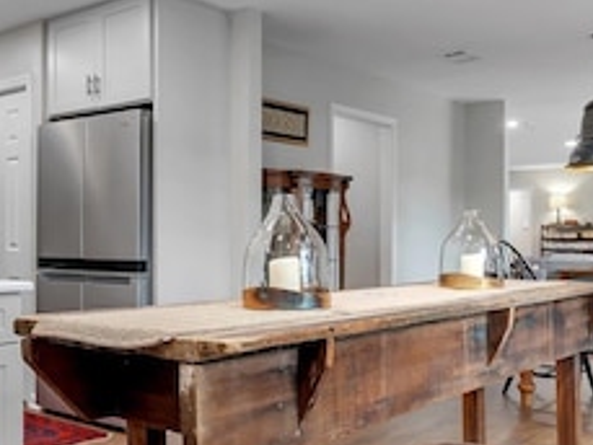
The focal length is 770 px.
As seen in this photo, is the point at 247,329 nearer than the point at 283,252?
Yes

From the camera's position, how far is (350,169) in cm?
746

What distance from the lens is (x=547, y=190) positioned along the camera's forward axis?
1563cm

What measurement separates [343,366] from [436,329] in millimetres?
415

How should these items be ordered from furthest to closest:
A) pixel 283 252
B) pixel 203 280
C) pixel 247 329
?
pixel 203 280 → pixel 283 252 → pixel 247 329

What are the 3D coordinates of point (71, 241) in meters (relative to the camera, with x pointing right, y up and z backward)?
(-1.40, -0.12, -4.64)

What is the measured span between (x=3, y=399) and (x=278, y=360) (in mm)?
1557

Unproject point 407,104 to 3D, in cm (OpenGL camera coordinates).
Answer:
(99, 109, -740)

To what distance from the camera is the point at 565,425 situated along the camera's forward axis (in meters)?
2.86

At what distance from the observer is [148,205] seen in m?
4.34

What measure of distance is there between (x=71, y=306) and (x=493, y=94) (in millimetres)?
4950

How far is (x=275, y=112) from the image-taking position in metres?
5.73

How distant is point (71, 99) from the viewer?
4.73 m

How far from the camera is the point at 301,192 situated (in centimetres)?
559

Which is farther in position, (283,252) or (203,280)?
(203,280)

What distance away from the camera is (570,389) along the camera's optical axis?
287 centimetres

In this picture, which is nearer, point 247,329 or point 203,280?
point 247,329

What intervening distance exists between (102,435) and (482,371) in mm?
2598

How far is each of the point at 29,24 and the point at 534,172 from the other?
1242 centimetres

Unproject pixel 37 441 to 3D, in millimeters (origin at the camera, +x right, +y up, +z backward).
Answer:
(-1378, -1158, -3929)

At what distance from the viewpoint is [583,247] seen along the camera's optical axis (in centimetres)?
1485

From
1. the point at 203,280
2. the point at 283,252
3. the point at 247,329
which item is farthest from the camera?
the point at 203,280

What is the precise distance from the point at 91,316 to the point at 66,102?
3564 millimetres
